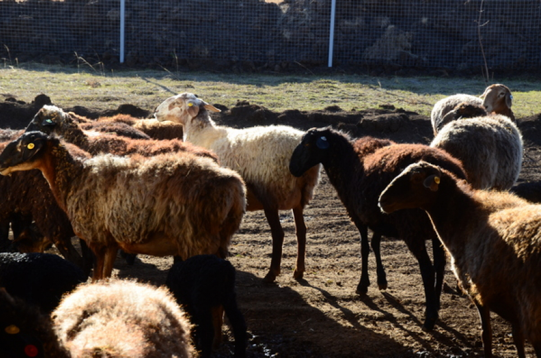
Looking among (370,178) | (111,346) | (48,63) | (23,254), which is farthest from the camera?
(48,63)

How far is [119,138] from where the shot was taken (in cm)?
808

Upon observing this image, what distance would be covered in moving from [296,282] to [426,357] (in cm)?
224

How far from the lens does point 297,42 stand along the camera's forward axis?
68.8ft

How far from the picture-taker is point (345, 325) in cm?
627

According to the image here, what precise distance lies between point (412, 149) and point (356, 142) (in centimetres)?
119

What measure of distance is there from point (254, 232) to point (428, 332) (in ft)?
11.7

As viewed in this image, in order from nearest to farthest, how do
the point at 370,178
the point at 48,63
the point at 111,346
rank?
the point at 111,346, the point at 370,178, the point at 48,63

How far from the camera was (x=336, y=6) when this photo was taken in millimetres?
21719

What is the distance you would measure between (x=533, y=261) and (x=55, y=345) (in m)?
3.40

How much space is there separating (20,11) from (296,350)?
19.1 meters

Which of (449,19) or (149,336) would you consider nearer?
(149,336)

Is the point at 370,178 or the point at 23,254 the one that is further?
the point at 370,178

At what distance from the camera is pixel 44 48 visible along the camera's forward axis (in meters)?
20.1

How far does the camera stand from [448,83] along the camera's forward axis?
1827cm

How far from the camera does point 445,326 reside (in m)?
6.28

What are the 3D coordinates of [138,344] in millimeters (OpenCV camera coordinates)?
(-744, 932, 3473)

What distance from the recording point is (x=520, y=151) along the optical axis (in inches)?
344

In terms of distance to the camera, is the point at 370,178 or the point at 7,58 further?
the point at 7,58

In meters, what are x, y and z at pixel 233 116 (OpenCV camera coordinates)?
(-0.83, -1.40, 13.68)

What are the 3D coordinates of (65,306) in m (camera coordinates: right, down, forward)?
(-1.32, 0.82, 3.98)

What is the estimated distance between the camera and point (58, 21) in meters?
21.1

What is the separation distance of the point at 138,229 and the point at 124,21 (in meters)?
15.5
